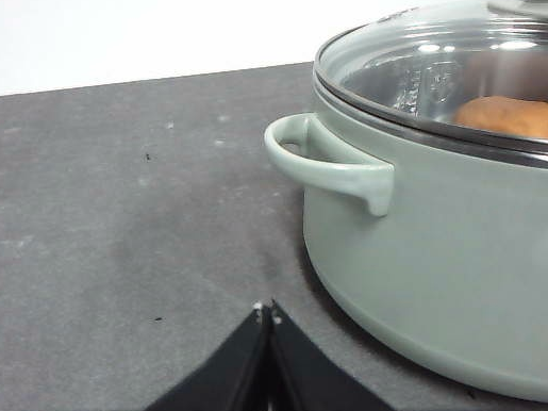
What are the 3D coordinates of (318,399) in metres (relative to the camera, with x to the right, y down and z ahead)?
(0.008, 0.033, 0.081)

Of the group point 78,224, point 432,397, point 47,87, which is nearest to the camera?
point 432,397

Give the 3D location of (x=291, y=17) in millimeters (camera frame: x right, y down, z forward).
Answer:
(26, -288, 756)

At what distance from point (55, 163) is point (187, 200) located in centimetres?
17.3

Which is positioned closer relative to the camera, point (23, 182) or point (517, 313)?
point (517, 313)

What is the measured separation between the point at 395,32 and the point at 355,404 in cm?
29.9

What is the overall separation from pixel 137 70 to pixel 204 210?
412 mm

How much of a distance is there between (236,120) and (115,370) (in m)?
0.36

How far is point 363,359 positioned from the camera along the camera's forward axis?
26.9cm

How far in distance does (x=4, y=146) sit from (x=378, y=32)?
43.2 cm

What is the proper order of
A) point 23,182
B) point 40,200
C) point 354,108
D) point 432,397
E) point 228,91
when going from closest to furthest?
point 354,108 < point 432,397 < point 40,200 < point 23,182 < point 228,91

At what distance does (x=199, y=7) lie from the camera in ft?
2.35

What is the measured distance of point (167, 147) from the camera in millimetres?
522

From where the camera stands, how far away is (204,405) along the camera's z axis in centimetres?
8.0

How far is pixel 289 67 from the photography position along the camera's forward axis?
738mm

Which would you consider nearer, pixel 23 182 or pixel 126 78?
pixel 23 182

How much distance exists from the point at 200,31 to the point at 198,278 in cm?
50.8

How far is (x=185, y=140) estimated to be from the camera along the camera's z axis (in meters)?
0.54

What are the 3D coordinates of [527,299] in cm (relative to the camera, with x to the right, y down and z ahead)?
(10.1, 3.8, 19.3)

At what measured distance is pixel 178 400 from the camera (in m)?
0.08

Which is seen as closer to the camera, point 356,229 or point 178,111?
point 356,229

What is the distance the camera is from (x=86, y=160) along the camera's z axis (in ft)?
1.65

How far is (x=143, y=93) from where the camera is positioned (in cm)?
67.8
